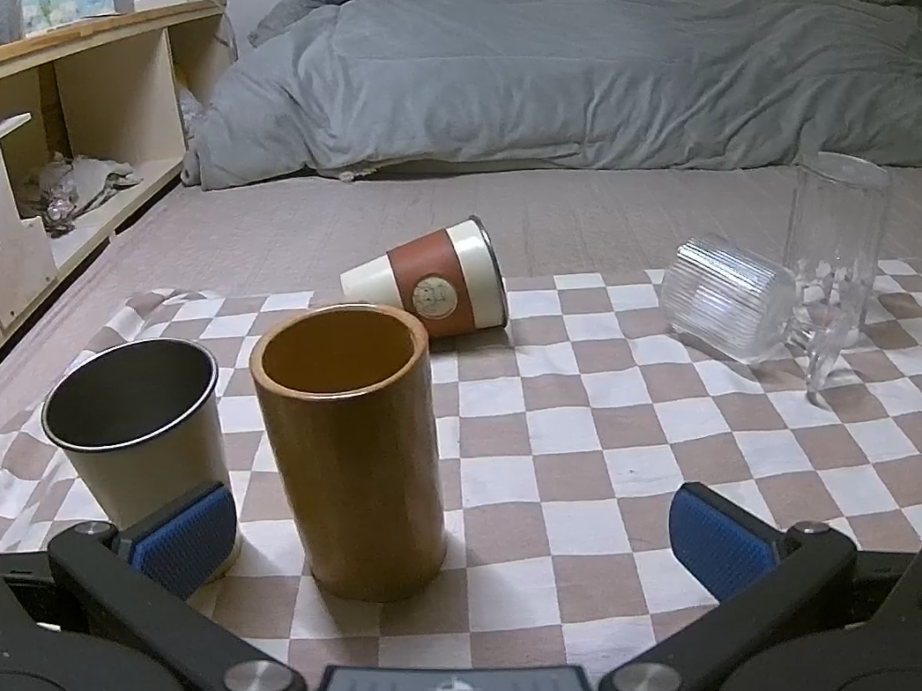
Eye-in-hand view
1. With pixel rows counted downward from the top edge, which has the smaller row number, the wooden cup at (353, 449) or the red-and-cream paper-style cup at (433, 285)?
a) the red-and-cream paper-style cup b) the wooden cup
a
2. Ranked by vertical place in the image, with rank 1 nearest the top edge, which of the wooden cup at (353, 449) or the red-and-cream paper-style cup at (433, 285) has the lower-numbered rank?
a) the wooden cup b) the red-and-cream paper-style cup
b
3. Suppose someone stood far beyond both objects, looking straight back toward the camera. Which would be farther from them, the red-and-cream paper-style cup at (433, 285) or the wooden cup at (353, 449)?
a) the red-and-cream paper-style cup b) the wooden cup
b
